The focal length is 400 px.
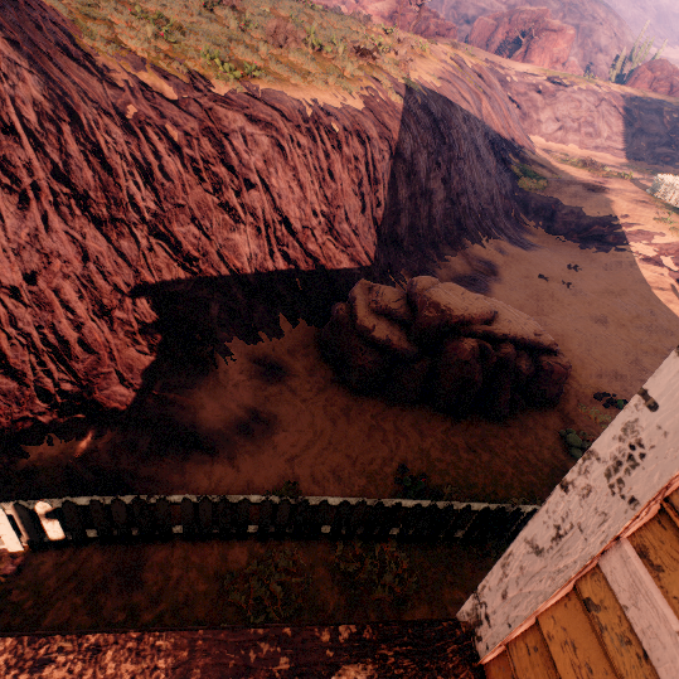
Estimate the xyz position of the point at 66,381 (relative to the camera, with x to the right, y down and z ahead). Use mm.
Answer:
(-4426, 657, 6562)

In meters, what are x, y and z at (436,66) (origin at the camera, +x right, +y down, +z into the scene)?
(4.84, -13.70, 19.60)

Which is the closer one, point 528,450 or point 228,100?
point 528,450

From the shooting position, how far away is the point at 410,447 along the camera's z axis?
758 centimetres

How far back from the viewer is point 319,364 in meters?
9.01

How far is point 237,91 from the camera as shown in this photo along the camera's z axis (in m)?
9.31

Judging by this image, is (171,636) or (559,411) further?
(559,411)

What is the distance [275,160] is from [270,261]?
7.84 feet

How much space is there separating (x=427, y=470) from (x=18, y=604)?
19.1ft

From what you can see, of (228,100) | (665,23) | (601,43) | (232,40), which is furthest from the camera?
(665,23)

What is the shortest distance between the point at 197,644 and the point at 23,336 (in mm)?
6759

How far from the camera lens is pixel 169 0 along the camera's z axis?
1154cm

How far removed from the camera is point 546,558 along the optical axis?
1112mm

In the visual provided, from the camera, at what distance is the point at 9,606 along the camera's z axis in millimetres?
4687

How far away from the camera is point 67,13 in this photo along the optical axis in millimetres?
8274

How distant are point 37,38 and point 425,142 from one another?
11.1 meters

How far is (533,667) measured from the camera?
1.16 meters

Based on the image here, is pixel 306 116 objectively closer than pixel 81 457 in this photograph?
No

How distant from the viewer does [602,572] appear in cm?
96

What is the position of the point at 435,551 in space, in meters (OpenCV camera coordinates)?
(1.41, 3.11, 6.09)

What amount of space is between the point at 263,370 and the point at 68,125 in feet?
18.1

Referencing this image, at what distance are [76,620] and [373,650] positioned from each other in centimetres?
503

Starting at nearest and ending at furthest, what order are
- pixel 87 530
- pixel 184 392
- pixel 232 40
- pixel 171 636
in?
pixel 171 636 < pixel 87 530 < pixel 184 392 < pixel 232 40
